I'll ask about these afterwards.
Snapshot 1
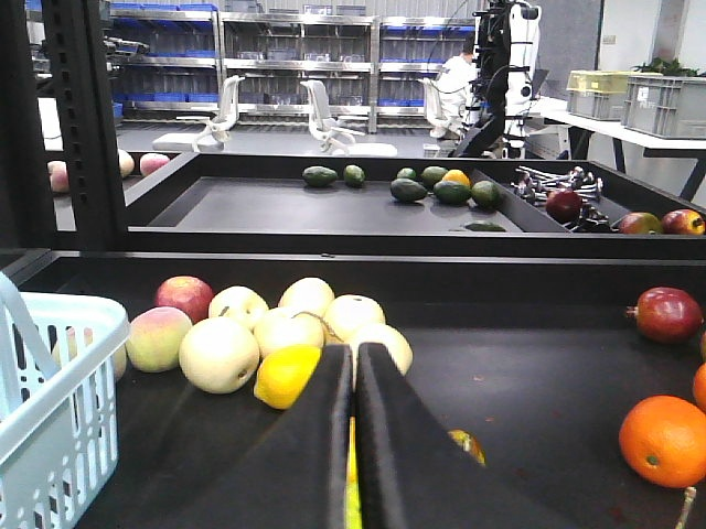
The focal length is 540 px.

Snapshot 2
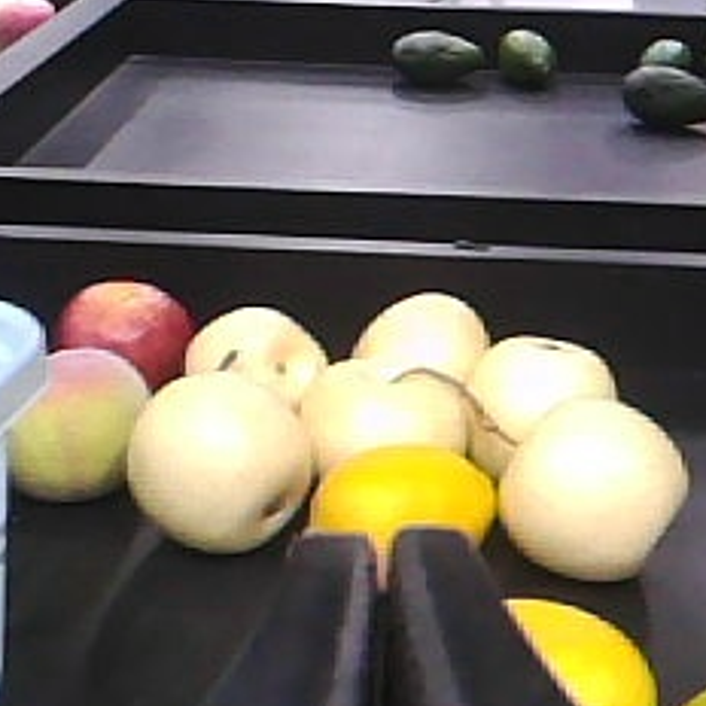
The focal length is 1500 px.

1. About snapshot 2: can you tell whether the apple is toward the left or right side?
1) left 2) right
1
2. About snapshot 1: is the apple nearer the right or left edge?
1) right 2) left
2
